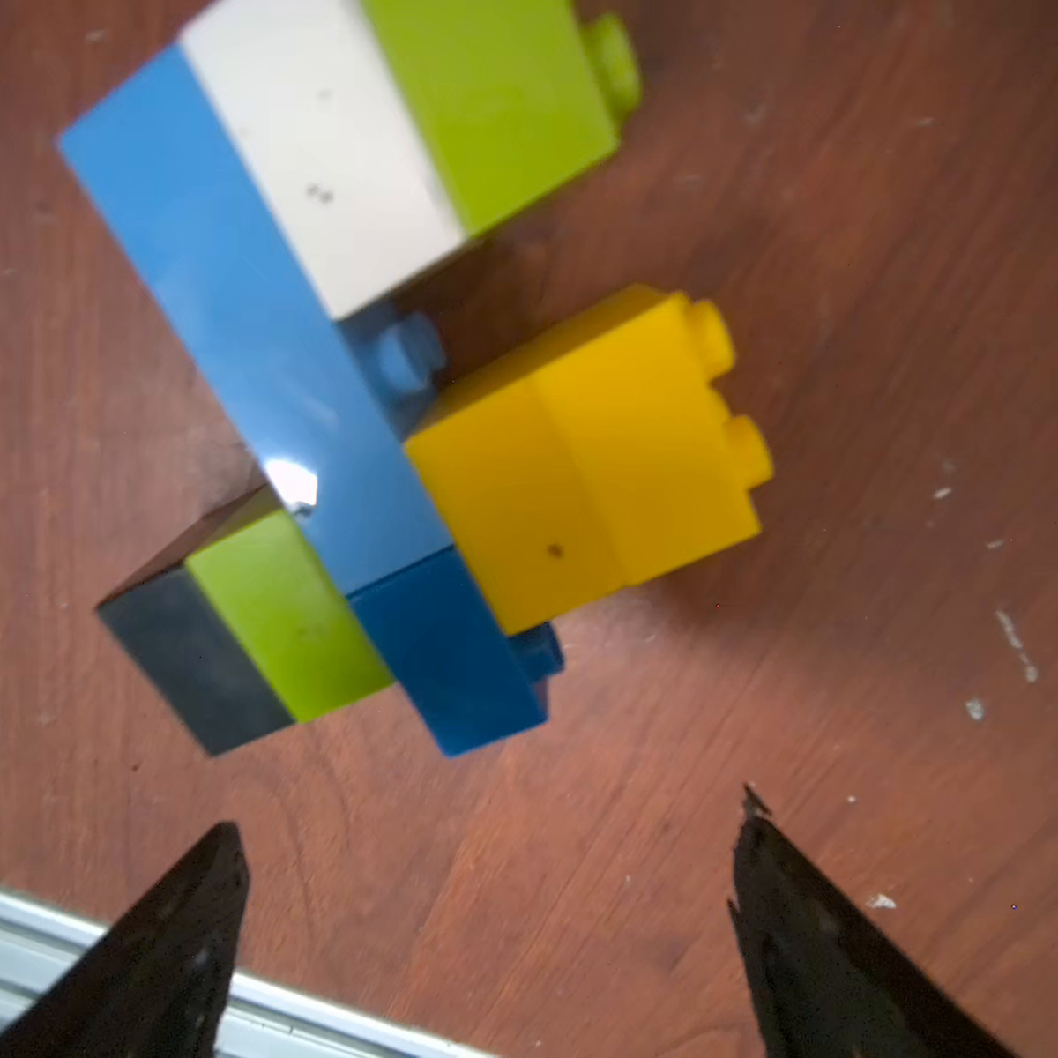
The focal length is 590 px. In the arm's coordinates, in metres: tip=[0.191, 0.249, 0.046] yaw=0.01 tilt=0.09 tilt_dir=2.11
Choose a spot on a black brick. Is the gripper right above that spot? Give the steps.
Black brick: pixel (189, 658)
Spot straight below the gripper: (518, 701)
Error right in the picture ≈ -0.051 m
Error up in the picture ≈ 0.030 m
Picture right, in the arm's axes = (cos(yaw), sin(yaw)) = (cos(0.01), sin(0.01)) = (1.000, 0.010)
Picture up, in the arm's axes = (-sin(yaw), cos(yaw)) = (-0.010, 1.000)
Move = error right × picture right + error up × picture up = -0.051 × (1.000, 0.010) + 0.030 × (-0.010, 1.000) = (-0.051, 0.029) m
Target = tip + move = (0.191, 0.249) + (-0.051, 0.029) = (0.140, 0.278) m
Length of the move = √((-0.051)² + 0.029²) = 0.059 m
Lined up (within 0.02 m)? 0.059 ≥ 0.02, so no
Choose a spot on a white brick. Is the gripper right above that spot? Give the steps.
White brick: pixel (338, 155)
Spot straight below the gripper: (518, 701)
Error right in the picture ≈ -0.020 m
Error up in the picture ≈ 0.093 m
Picture right, in the arm's axes = (cos(yaw), sin(yaw)) = (cos(0.01), sin(0.01)) = (1.000, 0.010)
Picture up, in the arm's axes = (-sin(yaw), cos(yaw)) = (-0.010, 1.000)
Move = error right × picture right + error up × picture up = -0.020 × (1.000, 0.010) + 0.093 × (-0.010, 1.000) = (-0.021, 0.093) m
Target = tip + move = (0.191, 0.249) + (-0.021, 0.093) = (0.170, 0.342) m
Length of the move = √((-0.021)² + 0.093²) = 0.095 m
Lined up (within 0.02 m)? 0.095 ≥ 0.02, so no
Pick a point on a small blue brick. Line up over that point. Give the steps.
Small blue brick: pixel (455, 649)
Spot straight below the gripper: (518, 701)
Error right in the picture ≈ -0.009 m
Error up in the picture ≈ 0.034 m
Picture right, in the arm's axes = (cos(yaw), sin(yaw)) = (cos(0.01), sin(0.01)) = (1.000, 0.010)
Picture up, in the arm's axes = (-sin(yaw), cos(yaw)) = (-0.010, 1.000)
Move = error right × picture right + error up × picture up = -0.009 × (1.000, 0.010) + 0.034 × (-0.010, 1.000) = (-0.009, 0.034) m
Target = tip + move = (0.191, 0.249) + (-0.009, 0.034) = (0.182, 0.283) m
Length of the move = √((-0.009)² + 0.034²) = 0.035 m
Lined up already (within 0.02 m)? 0.035 ≥ 0.02, so no
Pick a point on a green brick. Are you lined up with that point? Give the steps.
Green brick: pixel (492, 100)
Spot straight below the gripper: (518, 701)
Error right in the picture ≈ -0.002 m
Error up in the picture ≈ 0.098 m
Picture right, in the arm's axes = (cos(yaw), sin(yaw)) = (cos(0.01), sin(0.01)) = (1.000, 0.010)
Picture up, in the arm's axes = (-sin(yaw), cos(yaw)) = (-0.010, 1.000)
Move = error right × picture right + error up × picture up = -0.002 × (1.000, 0.010) + 0.098 × (-0.010, 1.000) = (-0.003, 0.098) m
Target = tip + move = (0.191, 0.249) + (-0.003, 0.098) = (0.188, 0.347) m
Length of the move = √((-0.003)² + 0.098²) = 0.098 m
Lined up (within 0.02 m)? 0.098 ≥ 0.02, so no
